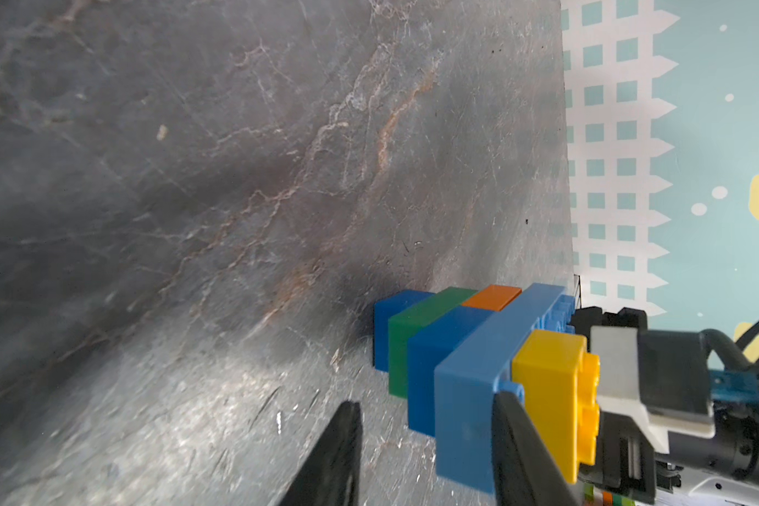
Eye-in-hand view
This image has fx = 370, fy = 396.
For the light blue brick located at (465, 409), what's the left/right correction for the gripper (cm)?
Right by 1 centimeter

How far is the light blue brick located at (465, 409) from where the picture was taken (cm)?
10 centimeters

